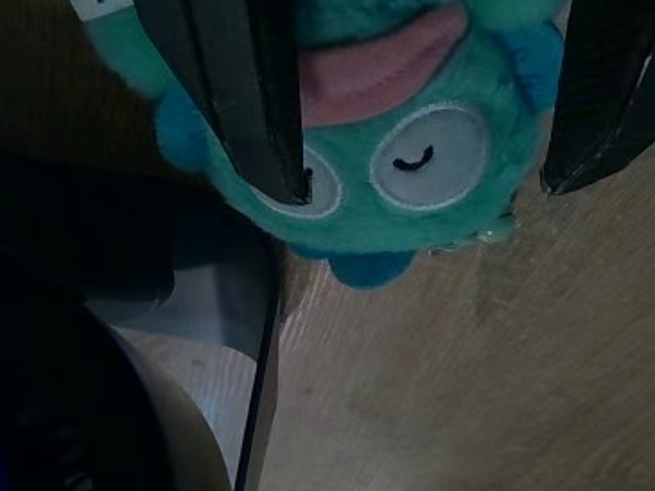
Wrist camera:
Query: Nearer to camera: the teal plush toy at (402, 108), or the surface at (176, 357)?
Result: the teal plush toy at (402, 108)
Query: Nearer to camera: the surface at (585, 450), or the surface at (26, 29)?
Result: the surface at (26, 29)
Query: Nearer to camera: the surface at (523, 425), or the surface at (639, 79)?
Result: the surface at (639, 79)
